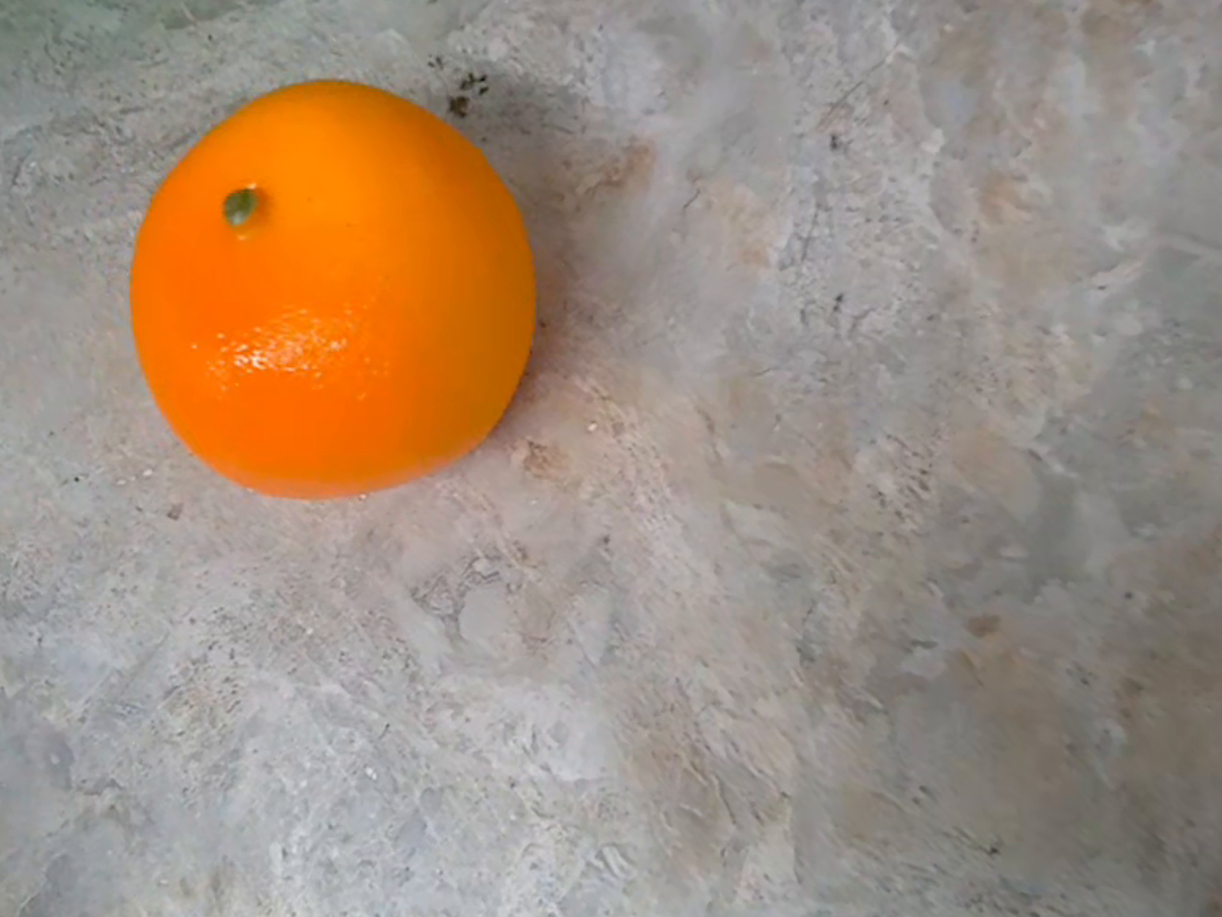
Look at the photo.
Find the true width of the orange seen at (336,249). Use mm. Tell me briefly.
The orange seen at (336,249) has a width of 74 mm.
